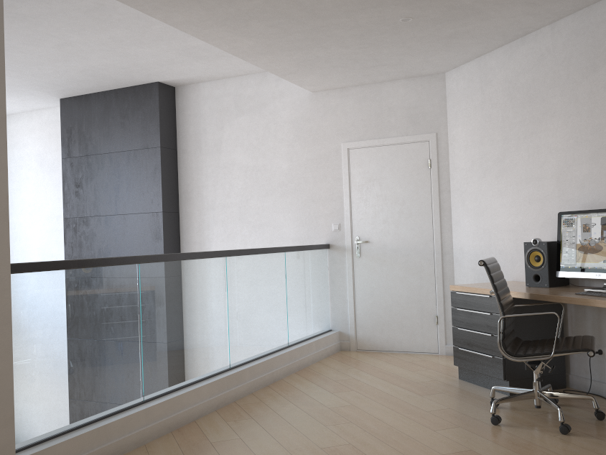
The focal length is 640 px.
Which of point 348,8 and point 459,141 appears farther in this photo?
point 459,141

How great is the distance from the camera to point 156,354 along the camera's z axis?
13.1 ft

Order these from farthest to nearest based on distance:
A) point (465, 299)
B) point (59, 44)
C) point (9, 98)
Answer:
1. point (9, 98)
2. point (59, 44)
3. point (465, 299)

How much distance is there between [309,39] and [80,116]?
152 inches

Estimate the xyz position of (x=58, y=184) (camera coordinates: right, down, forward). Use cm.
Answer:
(-318, -56, 822)

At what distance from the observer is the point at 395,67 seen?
230 inches

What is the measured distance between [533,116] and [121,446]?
149 inches

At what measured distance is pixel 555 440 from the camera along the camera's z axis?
3.55m

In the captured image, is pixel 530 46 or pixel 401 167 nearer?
pixel 530 46

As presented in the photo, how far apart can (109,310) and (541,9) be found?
11.5 ft

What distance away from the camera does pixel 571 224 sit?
4.46m

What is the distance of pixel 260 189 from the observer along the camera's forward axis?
6968 mm

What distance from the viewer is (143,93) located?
724cm

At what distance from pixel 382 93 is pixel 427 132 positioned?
624mm

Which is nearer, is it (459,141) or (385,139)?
(459,141)

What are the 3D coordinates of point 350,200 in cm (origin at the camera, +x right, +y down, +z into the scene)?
(48, -28, 654)

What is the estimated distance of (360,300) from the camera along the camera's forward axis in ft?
21.3

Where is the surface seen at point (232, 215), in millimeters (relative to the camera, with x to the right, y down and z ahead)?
(-784, -129, 7116)

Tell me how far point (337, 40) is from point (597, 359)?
3.01 metres

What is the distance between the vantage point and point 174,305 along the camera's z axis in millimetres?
4195

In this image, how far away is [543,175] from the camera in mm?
4927

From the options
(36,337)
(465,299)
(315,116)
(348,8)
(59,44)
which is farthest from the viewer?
(315,116)

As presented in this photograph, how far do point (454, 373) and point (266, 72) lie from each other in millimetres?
3706
